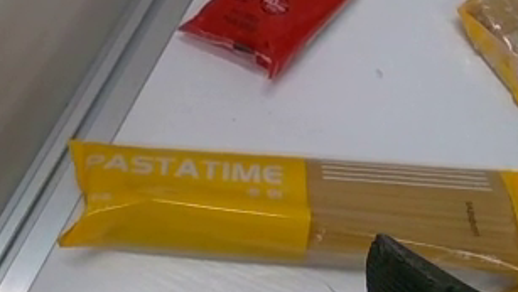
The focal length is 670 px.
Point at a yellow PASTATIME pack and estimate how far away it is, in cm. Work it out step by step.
Location: (198, 203)
Edge pixels: (85, 194), (307, 211)
Span in pixels = √((307 - 85)² + (211 - 194)²) = 223 px
Physical span ≈ 13.9 cm
Depth = focal length × physical span / span in pixels = 670 × 13.9 / 223 = 41.8 cm
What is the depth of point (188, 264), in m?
0.44
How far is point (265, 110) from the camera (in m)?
0.49
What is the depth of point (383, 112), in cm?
49.0
